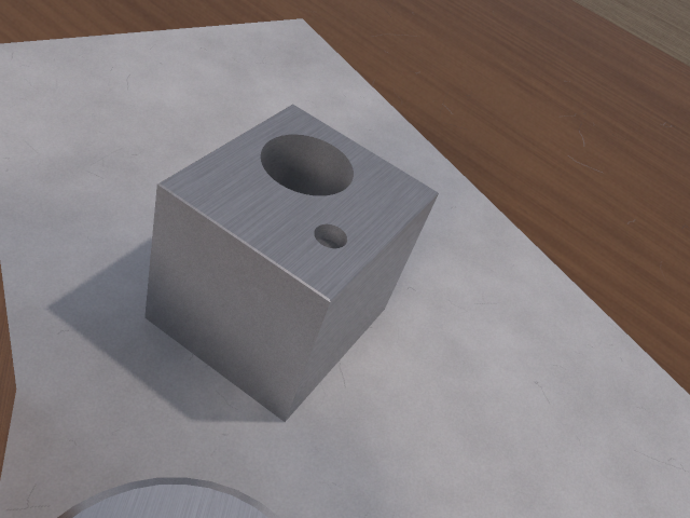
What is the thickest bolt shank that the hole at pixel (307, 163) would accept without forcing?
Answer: about 34 millimeters
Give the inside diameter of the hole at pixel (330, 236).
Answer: about 11 millimeters
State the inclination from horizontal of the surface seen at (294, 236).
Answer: about 0°
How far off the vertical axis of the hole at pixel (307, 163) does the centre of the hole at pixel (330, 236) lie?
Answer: about 36 millimeters
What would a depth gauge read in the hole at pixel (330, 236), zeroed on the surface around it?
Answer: about 7 millimeters
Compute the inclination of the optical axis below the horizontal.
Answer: about 43°
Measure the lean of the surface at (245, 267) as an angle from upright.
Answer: about 0°
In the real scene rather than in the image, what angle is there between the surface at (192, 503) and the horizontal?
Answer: about 0°
